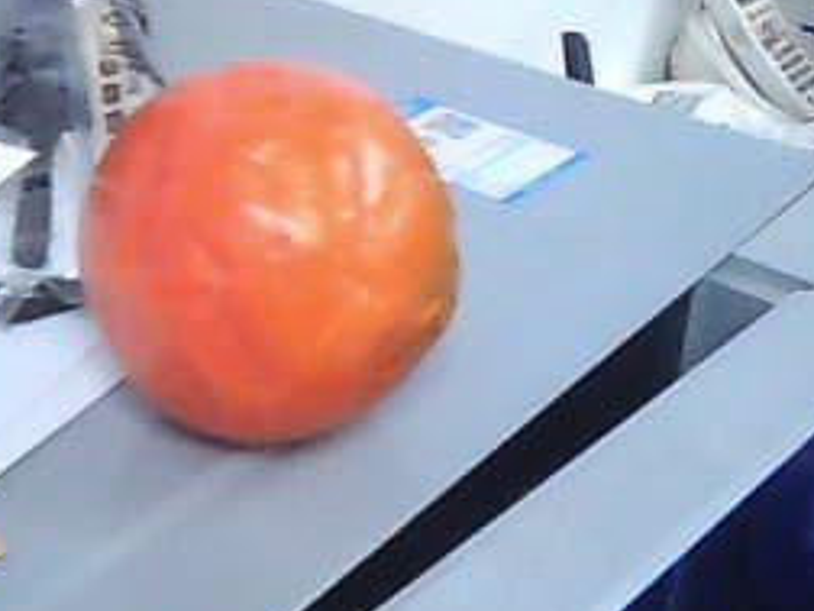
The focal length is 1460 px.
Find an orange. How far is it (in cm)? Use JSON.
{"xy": [266, 214], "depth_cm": 26.8}
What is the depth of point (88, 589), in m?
0.274
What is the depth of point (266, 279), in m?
0.269
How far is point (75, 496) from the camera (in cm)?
29.6
